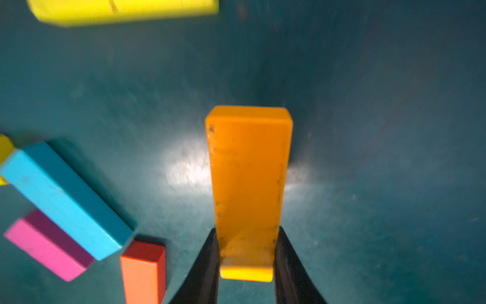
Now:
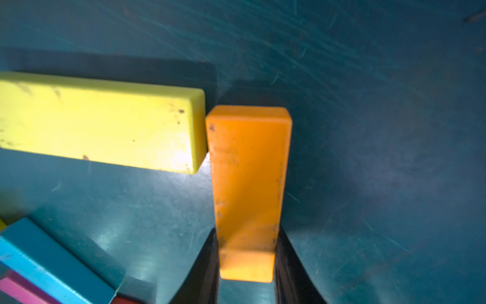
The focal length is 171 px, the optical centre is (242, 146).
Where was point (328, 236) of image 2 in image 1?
[331, 90]
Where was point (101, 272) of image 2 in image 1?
[119, 205]
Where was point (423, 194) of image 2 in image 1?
[400, 19]
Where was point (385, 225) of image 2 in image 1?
[377, 64]
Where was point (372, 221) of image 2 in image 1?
[365, 62]
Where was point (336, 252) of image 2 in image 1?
[341, 110]
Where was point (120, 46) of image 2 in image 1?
out of view
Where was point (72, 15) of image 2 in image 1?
out of view
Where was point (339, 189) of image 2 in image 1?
[331, 30]
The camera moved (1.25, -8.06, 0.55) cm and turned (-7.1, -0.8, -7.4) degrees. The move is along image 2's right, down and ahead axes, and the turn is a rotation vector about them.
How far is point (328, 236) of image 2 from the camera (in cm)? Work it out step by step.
Same point in image 1: (331, 90)
Lens distortion: small, but non-square pixels can throw off triangulation
Depth: about 9.1 cm
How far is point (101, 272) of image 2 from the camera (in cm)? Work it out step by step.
Same point in image 1: (119, 205)
Lens distortion: small, but non-square pixels can throw off triangulation
Depth: about 13.7 cm
